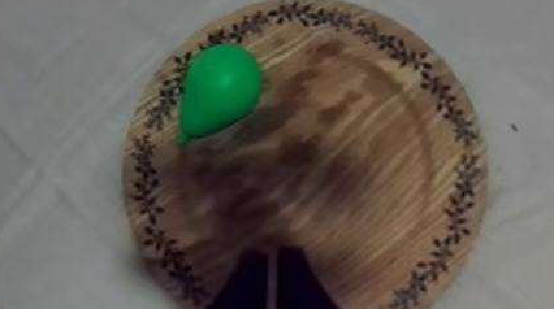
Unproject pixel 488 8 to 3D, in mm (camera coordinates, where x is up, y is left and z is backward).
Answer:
(145, -209, -456)

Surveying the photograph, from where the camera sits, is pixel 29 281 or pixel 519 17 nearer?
pixel 29 281

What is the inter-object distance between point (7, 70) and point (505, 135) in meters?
0.49

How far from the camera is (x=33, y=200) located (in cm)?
42.4

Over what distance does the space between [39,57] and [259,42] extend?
0.22 m

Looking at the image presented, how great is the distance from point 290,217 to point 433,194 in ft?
0.40

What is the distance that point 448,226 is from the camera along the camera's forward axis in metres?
0.40

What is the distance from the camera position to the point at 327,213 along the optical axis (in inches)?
16.21

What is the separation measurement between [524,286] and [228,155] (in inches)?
11.15

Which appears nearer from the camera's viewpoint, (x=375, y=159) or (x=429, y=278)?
(x=429, y=278)

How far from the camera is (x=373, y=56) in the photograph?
43.9 centimetres

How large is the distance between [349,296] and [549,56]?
30.4 cm

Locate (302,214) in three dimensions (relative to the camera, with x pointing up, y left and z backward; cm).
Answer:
(-4.9, -2.1, -41.2)

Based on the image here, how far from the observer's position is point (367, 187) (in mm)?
416

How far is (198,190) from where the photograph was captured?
1.370ft

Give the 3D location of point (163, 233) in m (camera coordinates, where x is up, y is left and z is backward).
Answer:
(-0.065, 0.094, -0.408)

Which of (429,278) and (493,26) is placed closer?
(429,278)

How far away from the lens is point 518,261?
399mm

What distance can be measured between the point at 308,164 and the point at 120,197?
16.5 cm

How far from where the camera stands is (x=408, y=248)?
1.303 ft

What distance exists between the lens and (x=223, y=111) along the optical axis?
39.3cm
